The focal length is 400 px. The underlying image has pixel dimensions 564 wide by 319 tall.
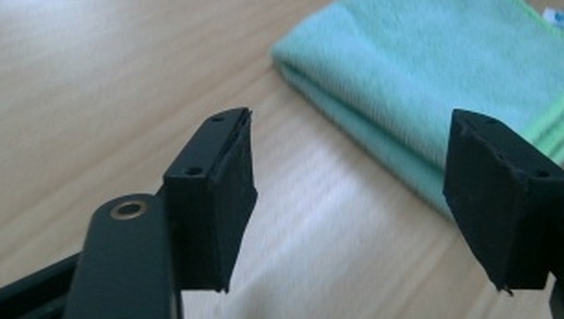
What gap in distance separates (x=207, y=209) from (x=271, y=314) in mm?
77

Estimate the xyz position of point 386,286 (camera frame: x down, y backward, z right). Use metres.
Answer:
(0.045, -0.140, 0.037)

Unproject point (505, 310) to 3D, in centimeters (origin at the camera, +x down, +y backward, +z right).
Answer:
(5.4, -13.5, 7.9)

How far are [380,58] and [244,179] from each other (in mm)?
113

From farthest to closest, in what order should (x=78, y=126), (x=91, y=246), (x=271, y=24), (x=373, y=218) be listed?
(x=271, y=24), (x=78, y=126), (x=373, y=218), (x=91, y=246)

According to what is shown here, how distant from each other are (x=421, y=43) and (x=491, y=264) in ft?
0.453

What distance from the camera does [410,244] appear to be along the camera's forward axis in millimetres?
149

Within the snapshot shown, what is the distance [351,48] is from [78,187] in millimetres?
125

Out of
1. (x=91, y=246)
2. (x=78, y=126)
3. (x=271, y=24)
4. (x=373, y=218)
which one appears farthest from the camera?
(x=271, y=24)

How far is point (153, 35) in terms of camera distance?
0.209m

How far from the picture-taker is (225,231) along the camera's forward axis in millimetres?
78

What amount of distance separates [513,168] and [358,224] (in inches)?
3.48

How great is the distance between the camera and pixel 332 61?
6.89 inches

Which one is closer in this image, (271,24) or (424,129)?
(424,129)

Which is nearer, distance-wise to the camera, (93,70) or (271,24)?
(93,70)

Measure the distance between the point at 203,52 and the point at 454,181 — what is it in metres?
0.150

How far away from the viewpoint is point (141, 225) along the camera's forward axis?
0.218 ft

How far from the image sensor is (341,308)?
0.136 meters

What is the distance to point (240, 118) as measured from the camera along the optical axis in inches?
3.62

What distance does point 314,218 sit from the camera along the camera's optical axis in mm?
155

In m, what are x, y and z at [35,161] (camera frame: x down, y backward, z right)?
(0.000, -0.166, -0.095)

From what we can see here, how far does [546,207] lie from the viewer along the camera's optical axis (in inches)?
2.59
